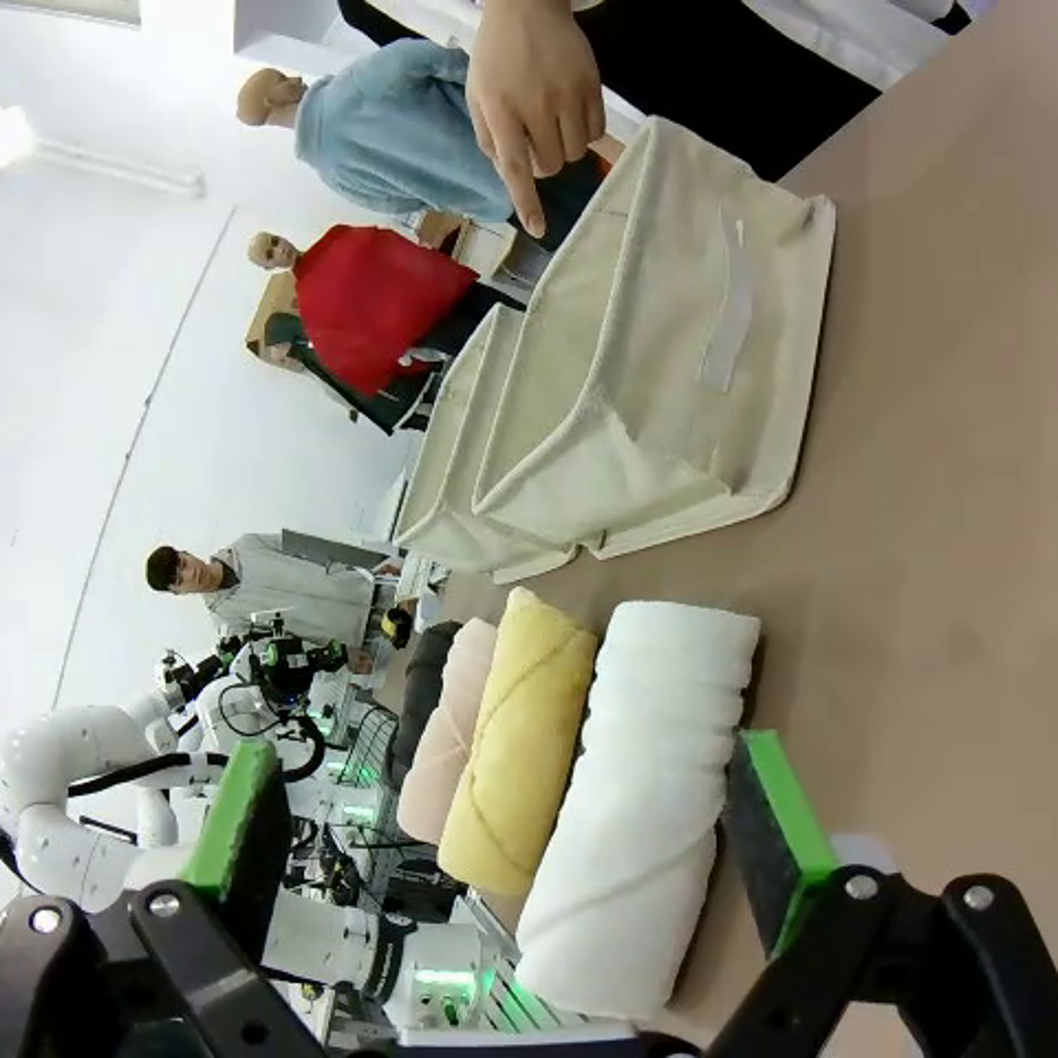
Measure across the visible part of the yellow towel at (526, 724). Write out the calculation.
Real size ≈ 21.7 cm
Opposite edges: (482, 889), (558, 611)
Size in the image = √((558 - 482)² + (889 - 611)²) = 288 px
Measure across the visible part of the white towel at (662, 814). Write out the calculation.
Real size ≈ 7.5 cm
Opposite edges: (571, 787), (713, 829)
Size in the image = √((713 - 571)² + (829 - 787)²) = 148 px
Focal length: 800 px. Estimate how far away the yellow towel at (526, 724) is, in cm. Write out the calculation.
Depth = focal length × real size / size in the image = 800 × 21.7 / 288 = 60.3 cm
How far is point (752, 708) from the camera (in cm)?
39.9
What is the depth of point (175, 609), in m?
4.626
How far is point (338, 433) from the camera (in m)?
5.079
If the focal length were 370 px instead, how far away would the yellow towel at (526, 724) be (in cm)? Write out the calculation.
Depth = focal length × real size / size in the image = 370 × 21.7 / 288 = 27.9 cm
